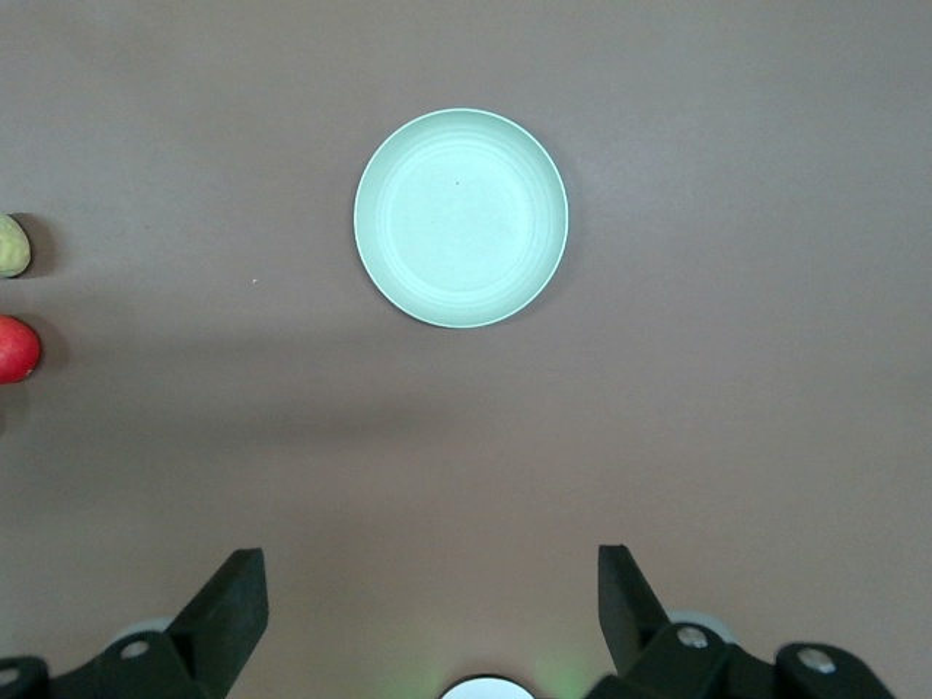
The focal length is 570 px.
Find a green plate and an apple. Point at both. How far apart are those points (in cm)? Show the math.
Green plate: pixel (460, 219), depth ≈ 61.0 cm
Apple: pixel (21, 348), depth ≈ 60.0 cm
Offset across the image ≈ 49.3 cm
Depth offset = 61.0 - 60.0 = 1.0 cm
Total distance = √(offset across the image² + depth offset²) = √(49.3² + 1.0²) = 49.3 cm
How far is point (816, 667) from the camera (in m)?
0.093
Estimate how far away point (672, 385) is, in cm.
64.2
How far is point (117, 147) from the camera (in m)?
0.606
